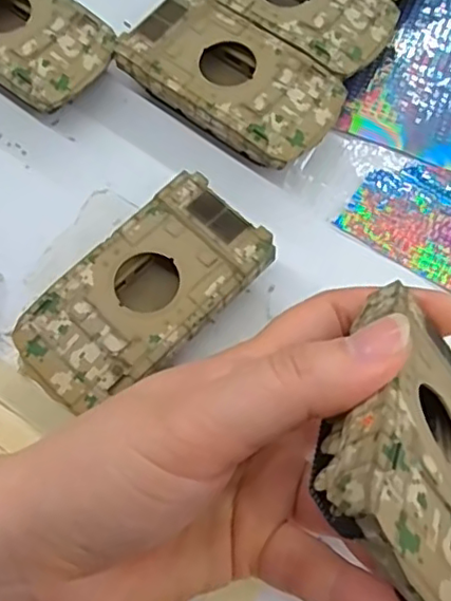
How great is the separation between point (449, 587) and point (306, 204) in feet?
0.60

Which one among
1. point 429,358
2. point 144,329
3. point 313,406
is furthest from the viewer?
point 144,329

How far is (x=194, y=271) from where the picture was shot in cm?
24.5

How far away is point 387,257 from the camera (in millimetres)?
272

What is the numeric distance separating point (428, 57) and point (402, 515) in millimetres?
244

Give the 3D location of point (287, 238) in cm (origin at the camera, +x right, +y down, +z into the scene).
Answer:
(2.7, -2.6, 27.5)

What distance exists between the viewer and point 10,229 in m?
0.28

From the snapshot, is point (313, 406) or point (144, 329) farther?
point (144, 329)

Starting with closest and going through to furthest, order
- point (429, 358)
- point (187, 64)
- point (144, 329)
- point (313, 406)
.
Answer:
point (313, 406)
point (429, 358)
point (144, 329)
point (187, 64)

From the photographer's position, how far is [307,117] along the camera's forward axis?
273mm

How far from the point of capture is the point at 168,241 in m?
0.25

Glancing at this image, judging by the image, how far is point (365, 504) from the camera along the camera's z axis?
0.12 m

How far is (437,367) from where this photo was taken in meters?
0.18

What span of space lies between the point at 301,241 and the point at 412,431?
0.14 metres

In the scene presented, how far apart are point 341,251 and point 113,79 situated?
136mm

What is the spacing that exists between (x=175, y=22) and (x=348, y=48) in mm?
77

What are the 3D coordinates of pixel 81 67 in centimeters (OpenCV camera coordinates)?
(-6.3, -10.2, 28.7)

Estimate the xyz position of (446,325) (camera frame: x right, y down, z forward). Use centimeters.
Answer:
(6.9, 0.8, 20.1)

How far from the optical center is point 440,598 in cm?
12.5

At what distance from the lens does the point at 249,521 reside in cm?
19.4

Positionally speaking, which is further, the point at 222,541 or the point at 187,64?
the point at 187,64

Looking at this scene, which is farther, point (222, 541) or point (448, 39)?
point (448, 39)

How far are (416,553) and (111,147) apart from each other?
227 millimetres
